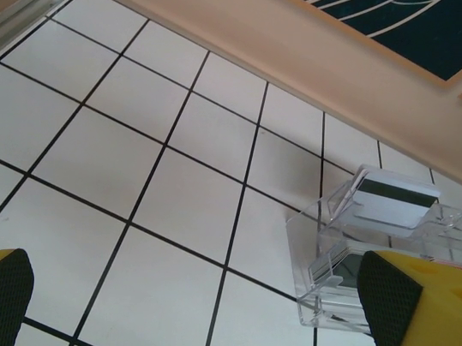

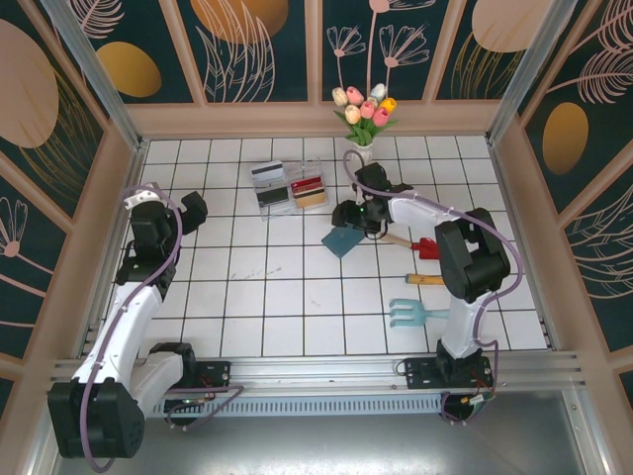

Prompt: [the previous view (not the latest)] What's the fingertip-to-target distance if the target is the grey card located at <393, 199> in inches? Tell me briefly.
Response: That's about 11 inches.

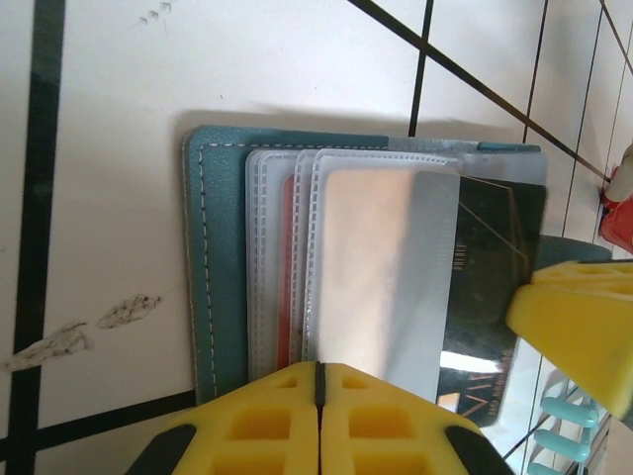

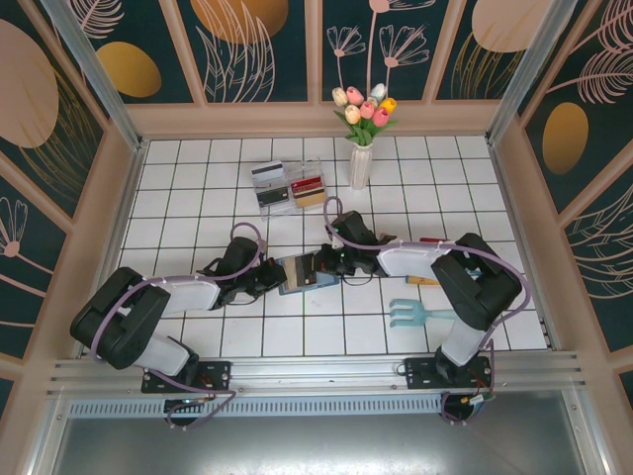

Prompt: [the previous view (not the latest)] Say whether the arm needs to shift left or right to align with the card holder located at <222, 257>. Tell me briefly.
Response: Left.

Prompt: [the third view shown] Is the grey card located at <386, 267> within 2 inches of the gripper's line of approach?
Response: Yes.

